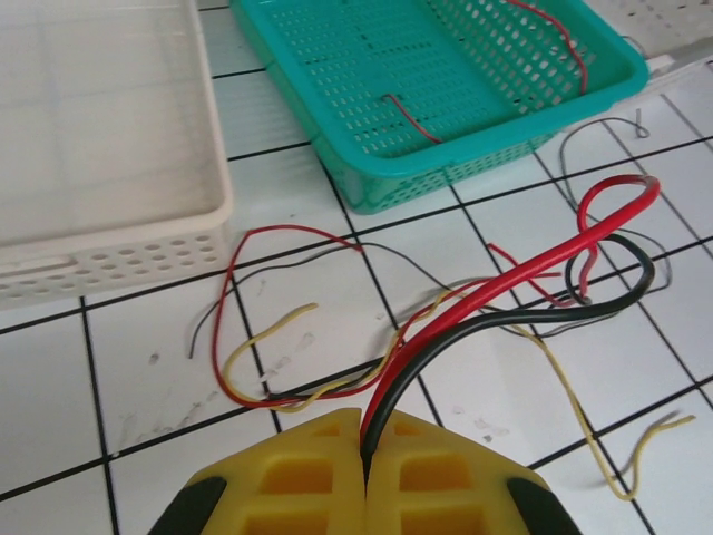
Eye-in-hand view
Question: Tell me the distance from the viewpoint to point (591, 98). Round it.
Answer: 30 cm

Question: Find out if point (54, 250) is farther than 9.7 cm from the camera
True or false?
Answer: true

Question: How far would I have to move to get from point (171, 419) to point (96, 96) in a straight line? Round it.
Answer: 29 cm

Question: I'm trying to tell which is farther from the camera, point (96, 96) or point (133, 308).
Answer: point (96, 96)

